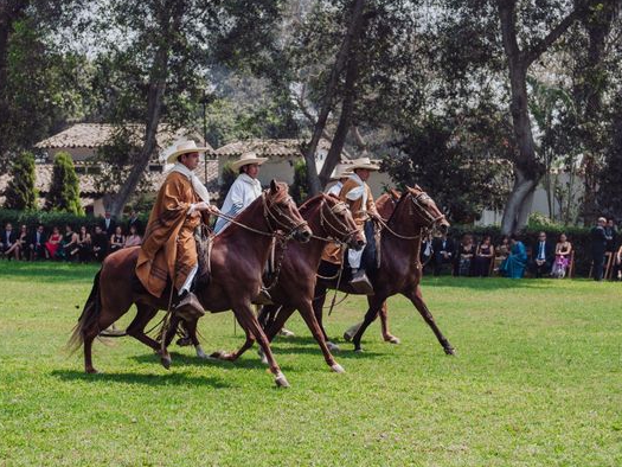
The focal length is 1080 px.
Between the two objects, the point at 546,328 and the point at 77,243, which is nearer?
the point at 546,328

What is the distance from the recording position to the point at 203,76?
36.8 meters

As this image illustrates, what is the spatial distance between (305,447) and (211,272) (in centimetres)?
382

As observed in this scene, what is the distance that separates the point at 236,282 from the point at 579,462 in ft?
16.1

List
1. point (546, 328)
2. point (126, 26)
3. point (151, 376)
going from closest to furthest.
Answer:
point (151, 376), point (546, 328), point (126, 26)

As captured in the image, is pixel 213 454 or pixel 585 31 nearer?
pixel 213 454

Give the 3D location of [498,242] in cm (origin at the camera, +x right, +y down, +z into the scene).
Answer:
(617, 29, 3565)

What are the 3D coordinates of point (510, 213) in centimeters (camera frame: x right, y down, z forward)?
(668, -66, 3629)

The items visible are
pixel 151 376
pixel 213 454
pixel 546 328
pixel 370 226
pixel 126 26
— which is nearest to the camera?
pixel 213 454

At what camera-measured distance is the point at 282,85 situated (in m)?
35.6

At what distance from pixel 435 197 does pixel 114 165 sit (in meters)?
12.0

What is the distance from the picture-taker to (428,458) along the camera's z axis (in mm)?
8521

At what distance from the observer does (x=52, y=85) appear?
1514 inches

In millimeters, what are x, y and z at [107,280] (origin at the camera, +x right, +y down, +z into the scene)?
(-2307, 530, 12289)

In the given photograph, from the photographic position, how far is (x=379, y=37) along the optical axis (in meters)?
36.4

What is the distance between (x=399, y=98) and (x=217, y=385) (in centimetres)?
2647

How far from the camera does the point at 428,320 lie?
47.8 feet

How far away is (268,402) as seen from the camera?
35.1ft

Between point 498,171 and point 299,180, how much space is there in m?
15.6

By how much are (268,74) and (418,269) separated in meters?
21.6

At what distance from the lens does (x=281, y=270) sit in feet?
42.8

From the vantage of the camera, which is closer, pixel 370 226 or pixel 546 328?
pixel 370 226

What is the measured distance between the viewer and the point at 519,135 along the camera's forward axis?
35388 millimetres
